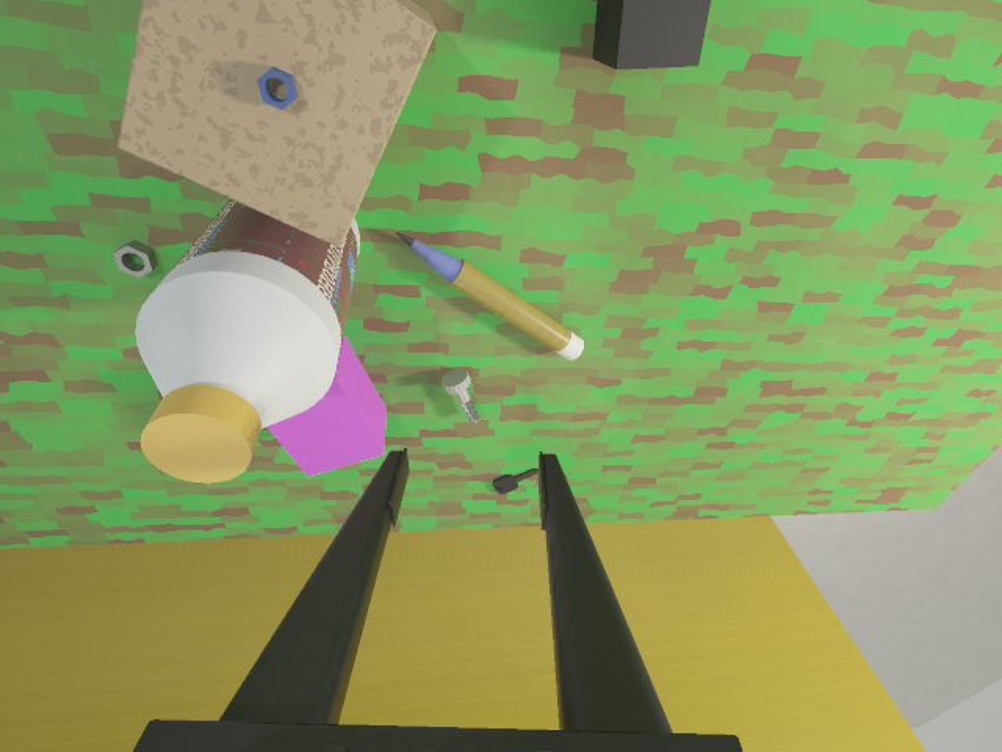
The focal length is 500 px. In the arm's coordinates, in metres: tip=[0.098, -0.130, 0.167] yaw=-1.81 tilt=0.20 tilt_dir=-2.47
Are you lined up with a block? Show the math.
Block: at (337, 422)
Going straight down, the gripper lands at: (445, 240)
Gap right in the image ~ -0.074 m
Gap up in the image ~ -0.093 m
Image right, in the arm's axes = (cos(yaw), sin(yaw)) = (cos(-1.81), sin(-1.81)) = (-0.237, -0.972)
Image up, in the arm's axes = (-sin(yaw), cos(yaw)) = (0.972, -0.237)
Move = gap right * image right + gap up * image up = -0.074 * (-0.237, -0.972) + (-0.093) * (0.972, -0.237) = (-0.073, 0.094) m
Target = tip + move = (0.098, -0.130) + (-0.073, 0.094) = (0.025, -0.036) m
Distance to move = sqrt((-0.073)**2 + 0.094**2) = 0.119 m
Lined up (within 0.02 m)? 0.119 >= 0.02, so no
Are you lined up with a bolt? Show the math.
Bolt: at (457, 384)
Going straight down, the gripper lands at: (445, 240)
Gap right in the image ~ 0.001 m
Gap up in the image ~ -0.093 m
Image right, in the arm's axes = (cos(yaw), sin(yaw)) = (cos(-1.81), sin(-1.81)) = (-0.237, -0.972)
Image up, in the arm's axes = (-sin(yaw), cos(yaw)) = (0.972, -0.237)
Move = gap right * image right + gap up * image up = 0.001 * (-0.237, -0.972) + (-0.093) * (0.972, -0.237) = (-0.091, 0.021) m
Target = tip + move = (0.098, -0.130) + (-0.091, 0.021) = (0.007, -0.109) m
Distance to move = sqrt((-0.091)**2 + 0.021**2) = 0.093 m
Lined up (within 0.02 m)? 0.093 >= 0.02, so no
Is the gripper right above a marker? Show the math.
Marker: at (500, 300)
Going straight down, the gripper lands at: (445, 240)
Gap right in the image ~ 0.029 m
Gap up in the image ~ -0.032 m
Image right, in the arm's axes = (cos(yaw), sin(yaw)) = (cos(-1.81), sin(-1.81)) = (-0.237, -0.972)
Image up, in the arm's axes = (-sin(yaw), cos(yaw)) = (0.972, -0.237)
Move = gap right * image right + gap up * image up = 0.029 * (-0.237, -0.972) + (-0.032) * (0.972, -0.237) = (-0.038, -0.021) m
Target = tip + move = (0.098, -0.130) + (-0.038, -0.021) = (0.060, -0.151) m
Distance to move = sqrt((-0.038)**2 + (-0.021)**2) = 0.043 m
Lined up (within 0.02 m)? 0.043 >= 0.02, so no
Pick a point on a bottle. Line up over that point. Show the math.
Bottle: at (241, 339)
Going straight down, the gripper lands at: (445, 240)
Gap right in the image ~ -0.071 m
Gap up in the image ~ 0.026 m (as if seen from straight overhead; perspective puts the point's pixel below the landing spot)
Image right, in the arm's axes = (cos(yaw), sin(yaw)) = (cos(-1.81), sin(-1.81)) = (-0.237, -0.972)
Image up, in the arm's axes = (-sin(yaw), cos(yaw)) = (0.972, -0.237)
Move = gap right * image right + gap up * image up = -0.071 * (-0.237, -0.972) + 0.026 * (0.972, -0.237) = (0.042, 0.063) m
Target = tip + move = (0.098, -0.130) + (0.042, 0.063) = (0.140, -0.067) m
Distance to move = sqrt(0.042**2 + 0.063**2) = 0.076 m
Already lined up (within 0.02 m)? 0.076 >= 0.02, so no
